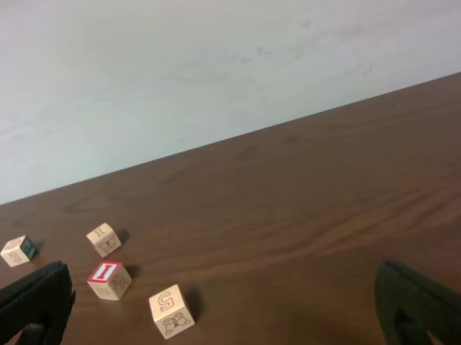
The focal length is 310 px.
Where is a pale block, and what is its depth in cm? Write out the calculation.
Location: (104, 240)
Opposite edges: (96, 228), (112, 251)
Span in pixels = √((112 − 96)² + (251 − 228)²) = 28 px
Physical span ≈ 3.8 cm
Distance from the camera = focal length × physical span ÷ span in pixels = 310 × 3.8 ÷ 28 = 42.1 cm
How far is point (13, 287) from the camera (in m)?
0.076
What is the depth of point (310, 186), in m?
0.422
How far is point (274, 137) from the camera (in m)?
0.578
